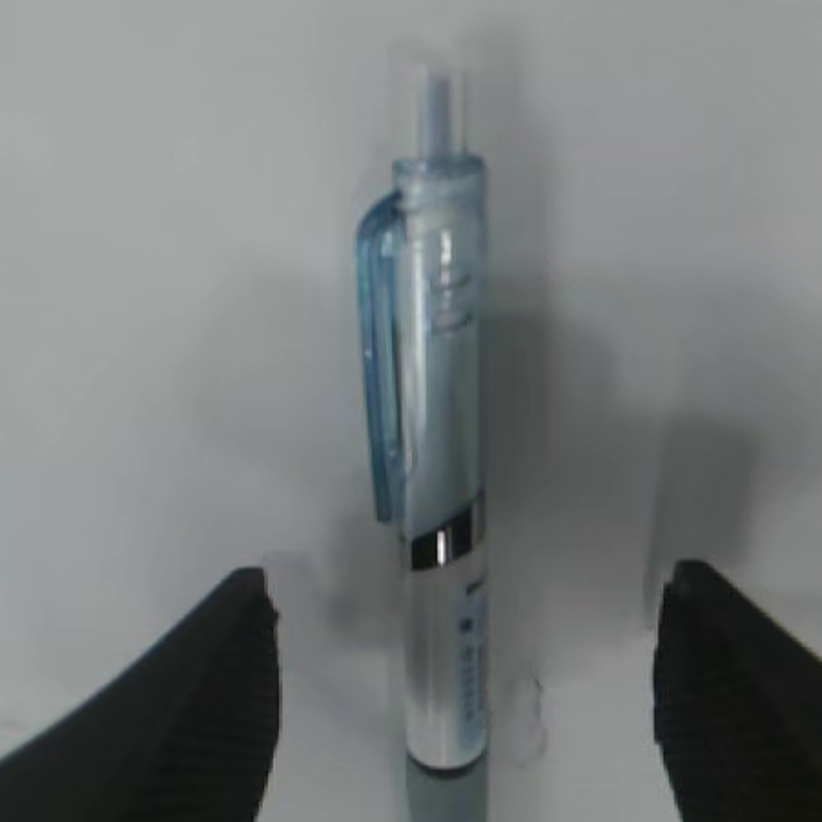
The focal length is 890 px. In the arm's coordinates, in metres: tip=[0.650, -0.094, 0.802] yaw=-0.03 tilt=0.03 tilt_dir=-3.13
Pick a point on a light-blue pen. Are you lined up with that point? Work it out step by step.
Light-blue pen: at (440, 531)
Where the gripper would land: (461, 591)
Offset right in the picture ~ -0.002 m
Offset up in the picture ~ 0.011 m
Picture right, in the arm's axes = (cos(yaw), sin(yaw)) = (cos(-0.03), sin(-0.03)) = (1.000, -0.030)
Picture up, in the arm's axes = (-sin(yaw), cos(yaw)) = (0.030, 1.000)
Move = offset right * picture right + offset up * picture up = -0.002 * (1.000, -0.030) + 0.011 * (0.030, 1.000) = (-0.002, 0.011) m
Target = tip + move = (0.650, -0.094) + (-0.002, 0.011) = (0.648, -0.083) m
Length of the move = sqrt((-0.002)**2 + 0.011**2) = 0.011 m
Lined up (within 0.02 m)? 0.011 < 0.02, so yes
